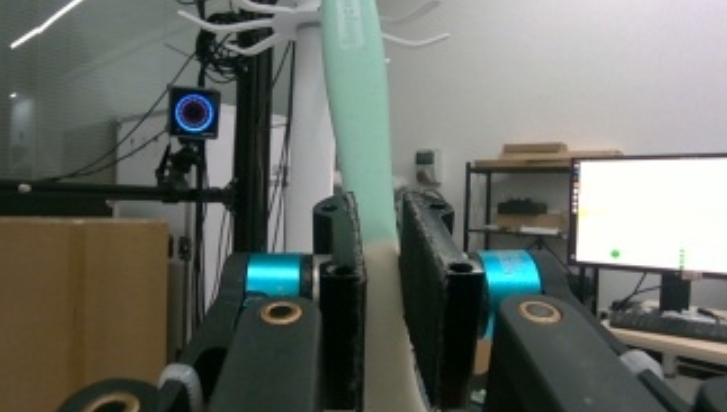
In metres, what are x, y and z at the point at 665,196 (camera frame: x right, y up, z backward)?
(0.912, 0.026, -1.549)

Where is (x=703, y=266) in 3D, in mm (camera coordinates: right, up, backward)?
(977, -177, -1473)

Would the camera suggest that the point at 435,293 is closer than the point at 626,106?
Yes

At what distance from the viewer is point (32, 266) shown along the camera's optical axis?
1.579m

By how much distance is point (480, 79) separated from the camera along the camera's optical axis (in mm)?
3396

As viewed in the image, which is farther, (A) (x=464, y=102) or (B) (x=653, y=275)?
(A) (x=464, y=102)

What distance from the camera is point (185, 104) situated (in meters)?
1.222

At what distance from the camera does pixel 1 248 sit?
151.3cm

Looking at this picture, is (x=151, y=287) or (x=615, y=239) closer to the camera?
(x=615, y=239)

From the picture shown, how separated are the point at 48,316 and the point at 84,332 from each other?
137 mm

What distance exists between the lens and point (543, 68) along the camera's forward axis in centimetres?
315.6

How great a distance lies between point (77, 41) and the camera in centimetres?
256.6

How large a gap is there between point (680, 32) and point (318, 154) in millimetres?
3185

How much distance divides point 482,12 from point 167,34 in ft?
6.831

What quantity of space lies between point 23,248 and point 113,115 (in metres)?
1.333

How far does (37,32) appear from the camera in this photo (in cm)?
243.7

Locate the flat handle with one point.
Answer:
(358, 118)

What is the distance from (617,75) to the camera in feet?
9.568
